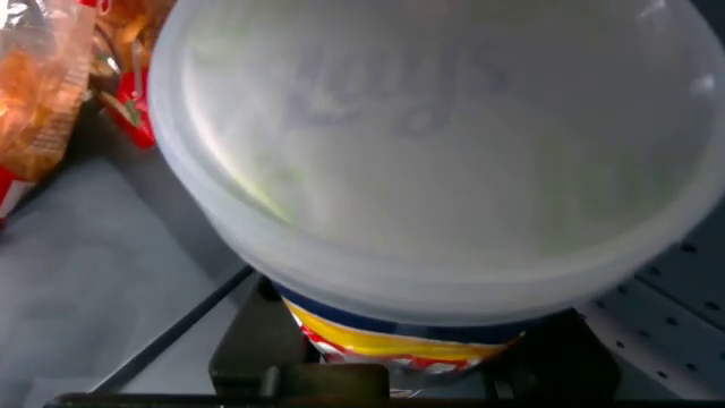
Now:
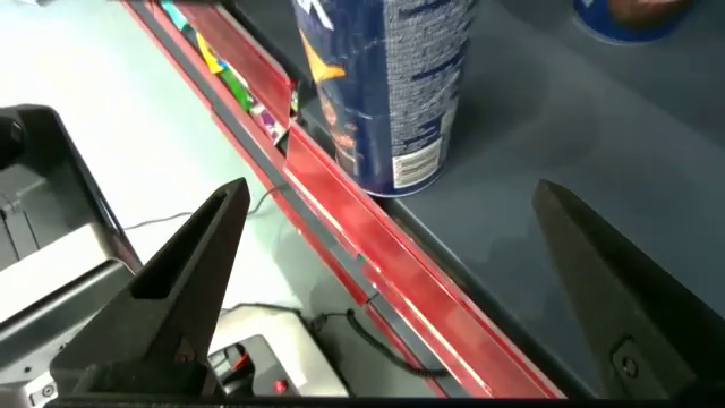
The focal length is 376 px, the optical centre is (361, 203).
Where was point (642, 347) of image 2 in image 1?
on the gripper
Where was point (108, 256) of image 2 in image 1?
out of view
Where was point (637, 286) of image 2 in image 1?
on the gripper
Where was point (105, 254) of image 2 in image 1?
out of view
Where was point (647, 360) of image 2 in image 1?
on the gripper
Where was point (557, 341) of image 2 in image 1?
out of view
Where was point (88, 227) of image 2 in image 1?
out of view
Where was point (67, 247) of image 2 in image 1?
out of view
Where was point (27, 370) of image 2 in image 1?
out of view
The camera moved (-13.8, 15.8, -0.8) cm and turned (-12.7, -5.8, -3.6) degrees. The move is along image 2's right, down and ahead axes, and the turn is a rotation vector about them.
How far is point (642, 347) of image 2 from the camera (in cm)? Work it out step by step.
In image 1: it moves with the camera, so can't triangulate
Depth: about 7.6 cm
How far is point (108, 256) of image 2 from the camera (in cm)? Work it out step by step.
In image 1: out of view, so can't triangulate
Depth: about 37.2 cm
